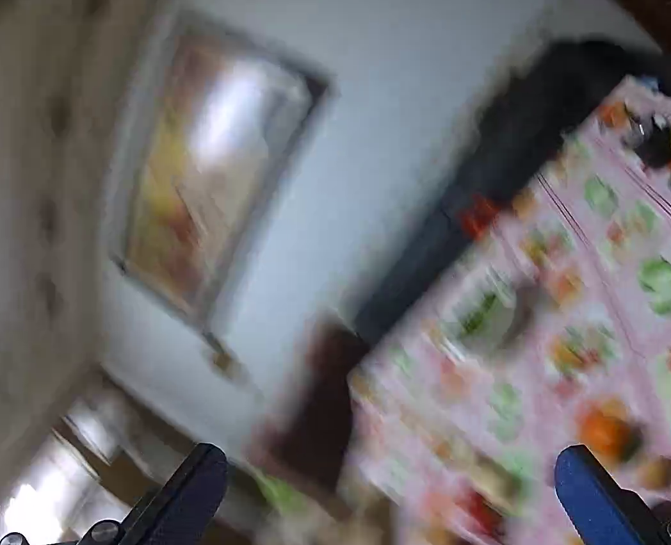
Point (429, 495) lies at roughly 18.7 inches from the camera.
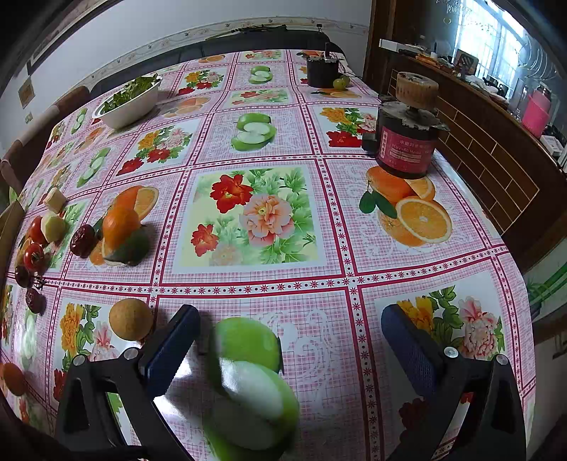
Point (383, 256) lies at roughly 5.1 inches from the camera.
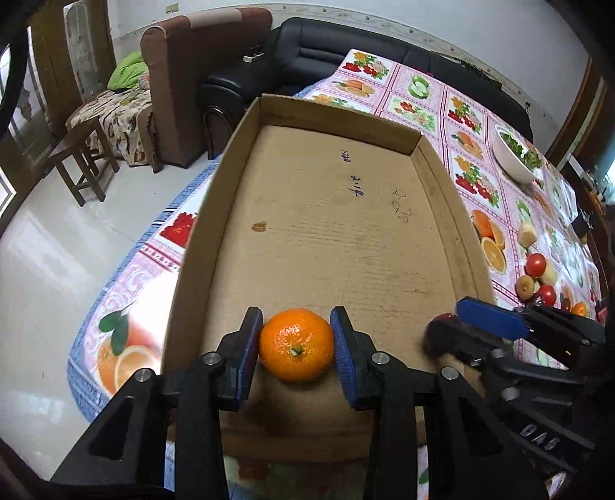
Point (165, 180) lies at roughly 49.6 inches from the camera.
